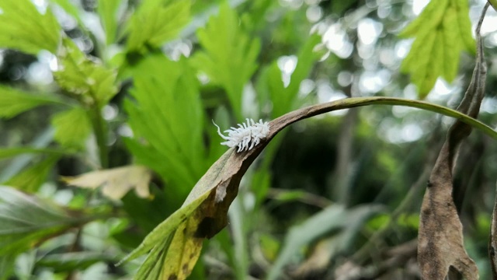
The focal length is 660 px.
**Question:** What's the camera's distance to the dried brown leaf blade at <116, 181>? Round it. Tell me briefly.
**Answer:** Maybe 0.19 meters.

